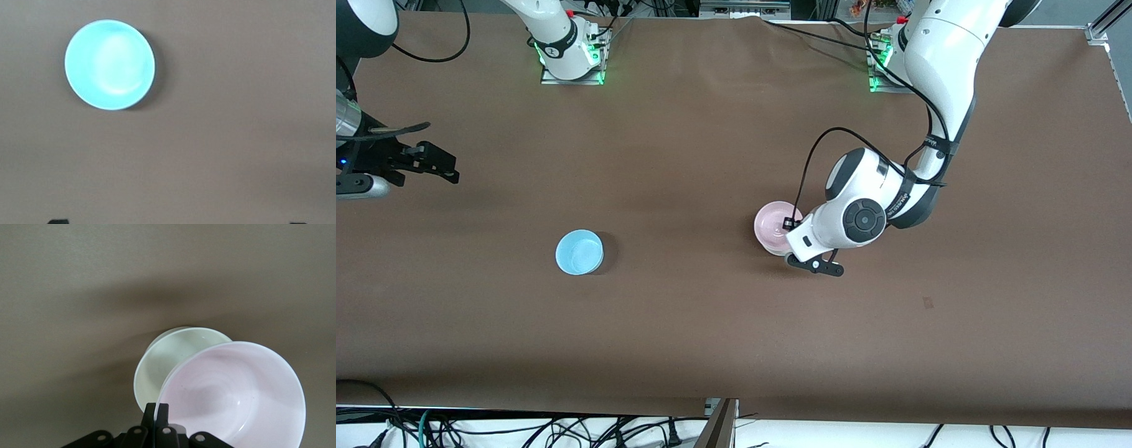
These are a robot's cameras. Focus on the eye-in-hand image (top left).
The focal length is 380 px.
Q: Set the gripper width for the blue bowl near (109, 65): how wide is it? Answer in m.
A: 0.121 meters
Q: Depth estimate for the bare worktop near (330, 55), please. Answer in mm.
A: 540 millimeters
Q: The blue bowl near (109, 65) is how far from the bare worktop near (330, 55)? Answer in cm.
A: 31.9 centimeters
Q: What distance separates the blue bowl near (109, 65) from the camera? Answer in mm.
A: 537 millimeters
